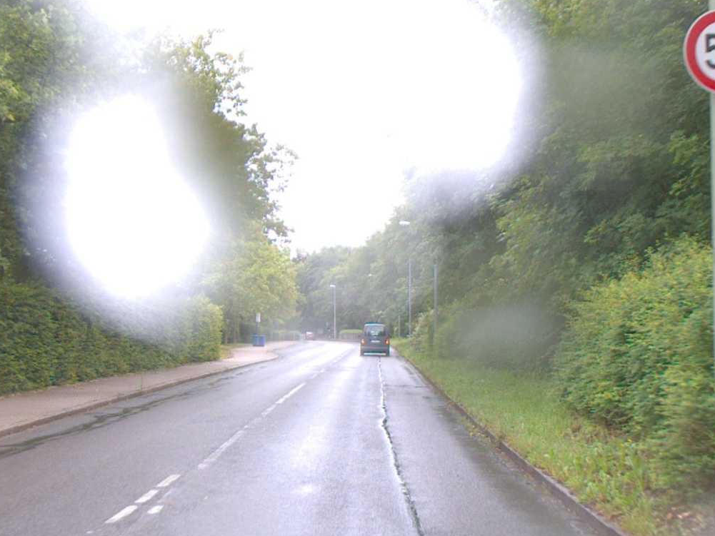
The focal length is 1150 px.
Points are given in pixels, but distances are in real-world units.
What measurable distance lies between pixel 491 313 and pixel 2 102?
15.4 metres

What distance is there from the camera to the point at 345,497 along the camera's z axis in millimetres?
10198

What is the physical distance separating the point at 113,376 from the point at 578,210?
17608 millimetres

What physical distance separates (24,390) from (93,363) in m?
5.65

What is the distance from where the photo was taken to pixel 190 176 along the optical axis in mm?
39828

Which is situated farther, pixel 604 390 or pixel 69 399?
pixel 69 399

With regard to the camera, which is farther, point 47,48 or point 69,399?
point 69,399

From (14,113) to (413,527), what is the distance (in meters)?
14.1

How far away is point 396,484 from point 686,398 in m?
3.59

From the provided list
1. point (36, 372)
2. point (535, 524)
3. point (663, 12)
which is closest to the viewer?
point (663, 12)

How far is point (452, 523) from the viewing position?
354 inches

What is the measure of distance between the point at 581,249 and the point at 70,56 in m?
10.6

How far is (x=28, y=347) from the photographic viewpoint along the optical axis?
995 inches

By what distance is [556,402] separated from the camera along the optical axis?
52.0 feet

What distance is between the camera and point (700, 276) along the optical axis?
11020mm

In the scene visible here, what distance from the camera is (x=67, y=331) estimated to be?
28160 millimetres

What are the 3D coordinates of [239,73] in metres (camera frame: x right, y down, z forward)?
(-4.32, -6.80, 42.71)

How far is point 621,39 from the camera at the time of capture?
329 inches

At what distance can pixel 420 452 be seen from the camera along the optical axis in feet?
45.6

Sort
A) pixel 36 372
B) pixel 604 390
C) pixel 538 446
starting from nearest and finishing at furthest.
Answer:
pixel 538 446
pixel 604 390
pixel 36 372

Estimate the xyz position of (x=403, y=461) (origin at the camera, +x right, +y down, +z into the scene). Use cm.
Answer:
(52, 209, 1297)

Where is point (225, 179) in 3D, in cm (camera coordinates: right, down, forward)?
(-451, -287, 3952)

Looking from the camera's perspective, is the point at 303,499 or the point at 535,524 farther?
the point at 303,499
